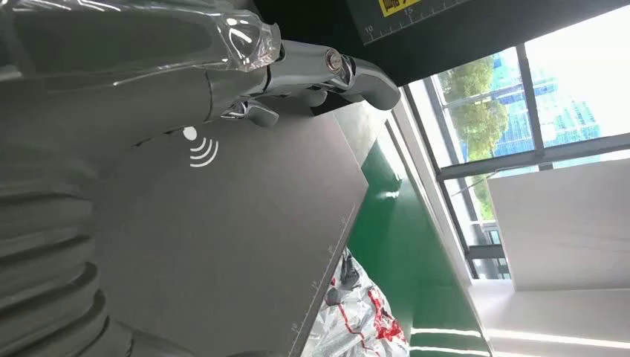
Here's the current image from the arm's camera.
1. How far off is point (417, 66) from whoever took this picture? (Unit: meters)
0.267 m.
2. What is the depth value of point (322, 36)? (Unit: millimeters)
285 mm.
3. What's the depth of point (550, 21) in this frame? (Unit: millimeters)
215 mm.
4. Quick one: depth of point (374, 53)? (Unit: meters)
0.275 m.
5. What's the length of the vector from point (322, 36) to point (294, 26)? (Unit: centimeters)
2.8 cm.
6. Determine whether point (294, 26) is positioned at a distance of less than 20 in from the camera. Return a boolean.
True
